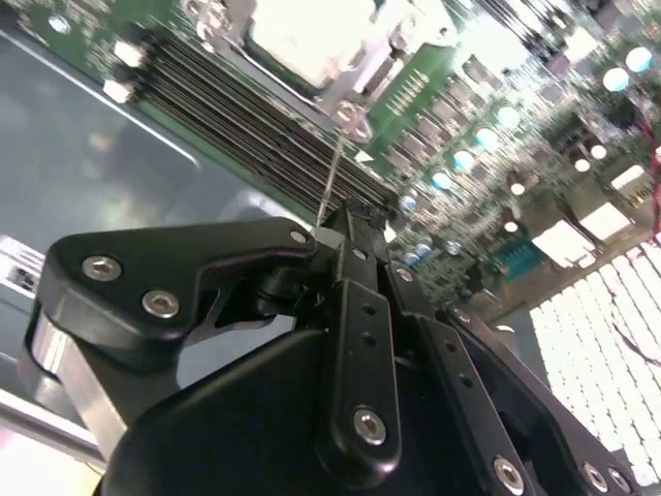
The depth of point x=212, y=433 is 5.7 cm.
Checking point x=147, y=301 against point x=252, y=174, the one with less depth is point x=147, y=301.
The estimated distance from point x=147, y=301 to point x=392, y=27 is 15.0 cm.
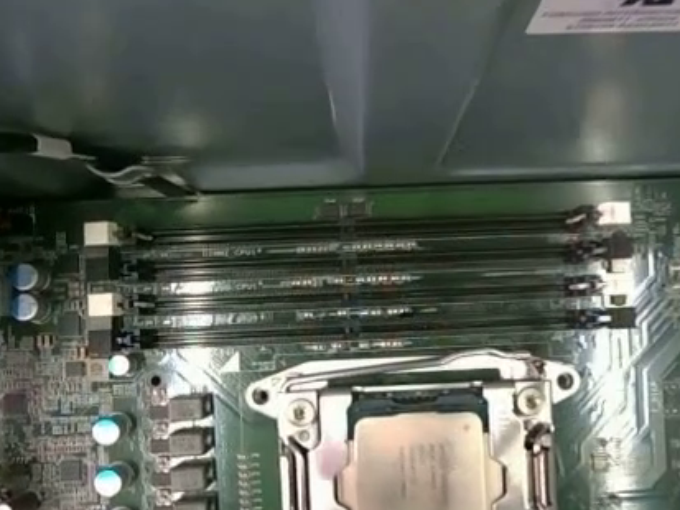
The depth of point x=473, y=377 is 19.4 cm.
Checking point x=275, y=111 against point x=25, y=453, the one with less depth is point x=275, y=111.
The estimated distance from point x=506, y=435 to point x=486, y=170 is 8.0 cm.
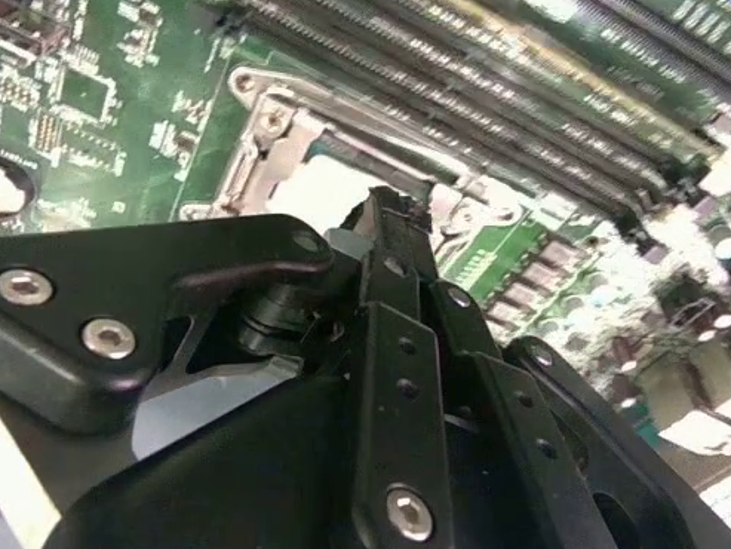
The depth of point x=421, y=80 is 16.9 cm.
Checking point x=620, y=502 against point x=682, y=398, the one with less depth is point x=620, y=502.
The estimated distance from point x=398, y=285 to point x=682, y=398 is 15.3 cm.
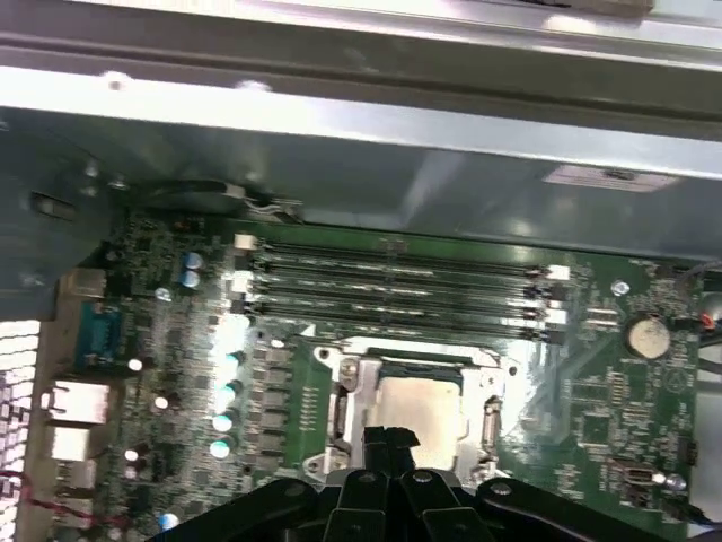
The depth of point x=181, y=453 is 21.7 cm.
The estimated distance from point x=666, y=163 to point x=301, y=307 is 17.0 cm.
